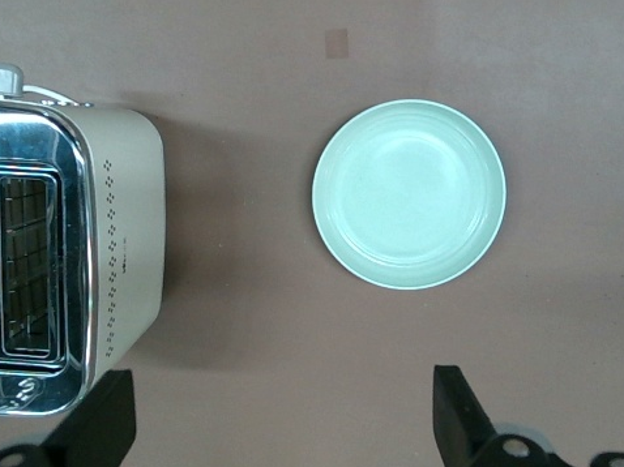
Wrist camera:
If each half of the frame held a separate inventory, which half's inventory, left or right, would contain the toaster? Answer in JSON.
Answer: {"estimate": "left"}
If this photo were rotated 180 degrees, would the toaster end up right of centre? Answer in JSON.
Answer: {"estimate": "yes"}
